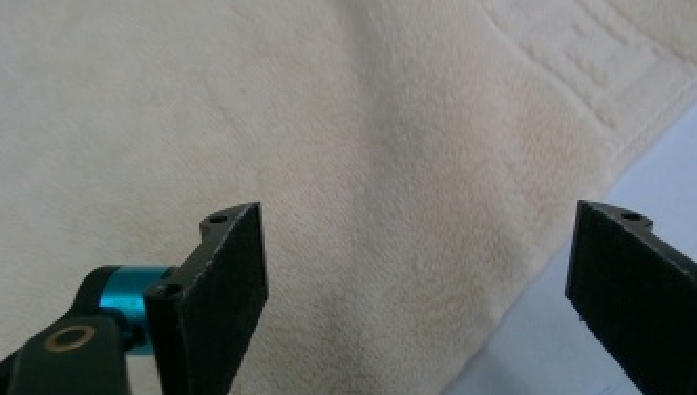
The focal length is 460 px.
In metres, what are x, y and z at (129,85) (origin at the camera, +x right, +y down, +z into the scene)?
(-0.076, -0.039, 0.162)

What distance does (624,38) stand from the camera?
0.521ft

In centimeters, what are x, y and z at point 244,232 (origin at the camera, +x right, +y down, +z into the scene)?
(-2.1, 0.7, 9.3)

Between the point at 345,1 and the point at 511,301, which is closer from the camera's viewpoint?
the point at 511,301

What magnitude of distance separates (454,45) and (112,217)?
126mm

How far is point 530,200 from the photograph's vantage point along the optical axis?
0.439 ft

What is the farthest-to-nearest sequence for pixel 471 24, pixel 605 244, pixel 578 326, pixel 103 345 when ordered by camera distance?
pixel 471 24, pixel 578 326, pixel 605 244, pixel 103 345

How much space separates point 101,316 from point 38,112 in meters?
0.118

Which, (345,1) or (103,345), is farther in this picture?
(345,1)

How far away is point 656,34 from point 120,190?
0.189 meters

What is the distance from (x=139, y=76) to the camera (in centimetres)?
16.4

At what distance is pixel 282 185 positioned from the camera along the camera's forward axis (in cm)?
14.1

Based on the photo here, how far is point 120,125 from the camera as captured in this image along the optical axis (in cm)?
15.5

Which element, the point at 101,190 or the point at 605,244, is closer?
the point at 605,244

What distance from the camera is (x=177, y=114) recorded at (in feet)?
0.510

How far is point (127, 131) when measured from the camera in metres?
0.154

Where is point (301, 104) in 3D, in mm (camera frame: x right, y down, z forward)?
(-15, -31, 154)

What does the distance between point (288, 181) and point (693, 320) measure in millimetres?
106

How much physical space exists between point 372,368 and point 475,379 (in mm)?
26

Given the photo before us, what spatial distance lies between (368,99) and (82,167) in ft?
0.308

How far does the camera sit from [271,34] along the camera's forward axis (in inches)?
6.64

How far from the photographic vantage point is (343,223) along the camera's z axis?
0.134 meters

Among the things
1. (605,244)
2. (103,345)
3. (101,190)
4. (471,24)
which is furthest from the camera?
(471,24)
